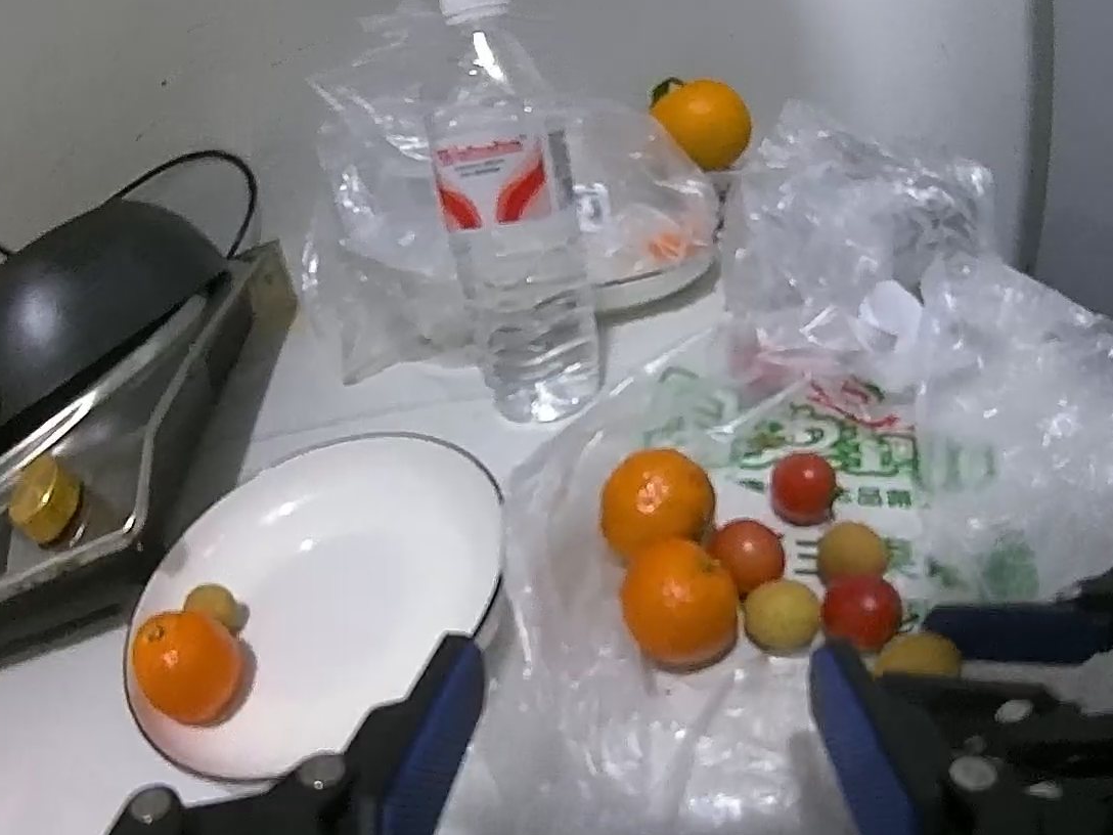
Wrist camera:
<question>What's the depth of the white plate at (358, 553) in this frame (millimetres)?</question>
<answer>256 mm</answer>
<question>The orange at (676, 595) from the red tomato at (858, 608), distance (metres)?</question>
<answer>0.059 m</answer>
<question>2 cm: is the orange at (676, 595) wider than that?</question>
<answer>yes</answer>
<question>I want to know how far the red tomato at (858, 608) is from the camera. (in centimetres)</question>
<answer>19.0 cm</answer>
